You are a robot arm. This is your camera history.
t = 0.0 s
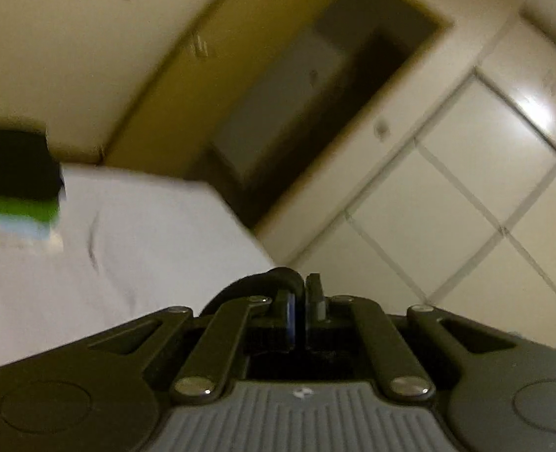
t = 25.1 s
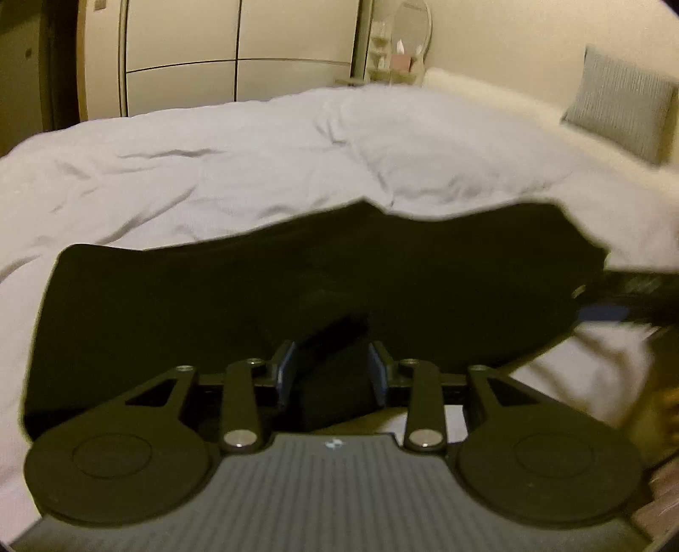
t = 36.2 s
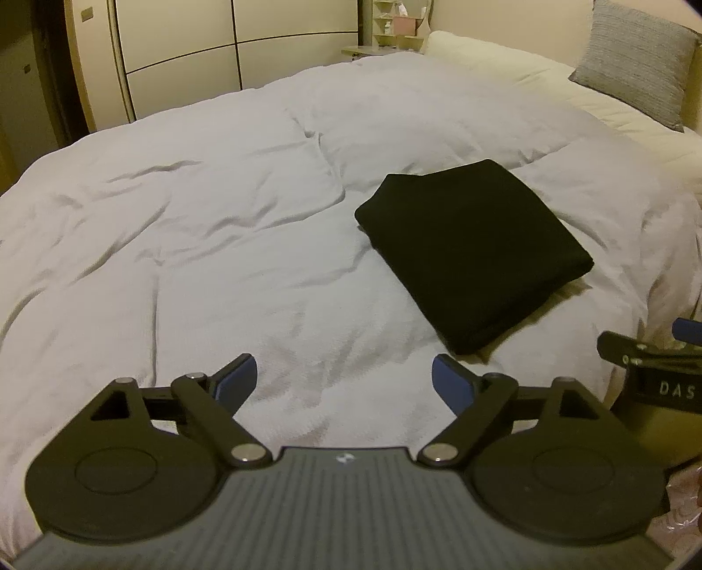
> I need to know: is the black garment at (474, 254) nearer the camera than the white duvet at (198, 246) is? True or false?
True
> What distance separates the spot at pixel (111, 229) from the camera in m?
0.47 m
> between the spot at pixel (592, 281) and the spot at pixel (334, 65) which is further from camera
The spot at pixel (334, 65)
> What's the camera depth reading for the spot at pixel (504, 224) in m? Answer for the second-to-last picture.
0.36 m
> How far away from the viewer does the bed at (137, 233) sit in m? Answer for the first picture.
1.06 m
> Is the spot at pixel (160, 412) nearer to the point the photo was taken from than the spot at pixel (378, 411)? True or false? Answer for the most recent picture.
True
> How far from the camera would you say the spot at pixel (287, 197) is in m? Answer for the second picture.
0.46 m
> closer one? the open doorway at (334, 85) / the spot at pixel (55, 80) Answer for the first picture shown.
The spot at pixel (55, 80)
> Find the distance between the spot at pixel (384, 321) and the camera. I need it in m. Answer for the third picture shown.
0.31 m
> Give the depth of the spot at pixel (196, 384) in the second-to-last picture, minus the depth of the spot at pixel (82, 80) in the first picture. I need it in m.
-1.35 m
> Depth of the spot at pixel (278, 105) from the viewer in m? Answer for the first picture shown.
2.47 m
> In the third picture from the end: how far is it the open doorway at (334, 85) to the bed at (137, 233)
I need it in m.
1.79 m
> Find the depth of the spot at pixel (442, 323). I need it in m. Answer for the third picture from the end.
0.09 m
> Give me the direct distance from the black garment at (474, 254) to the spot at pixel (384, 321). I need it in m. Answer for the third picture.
0.13 m
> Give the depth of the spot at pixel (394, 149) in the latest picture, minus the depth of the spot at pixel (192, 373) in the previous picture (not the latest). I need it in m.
0.46 m
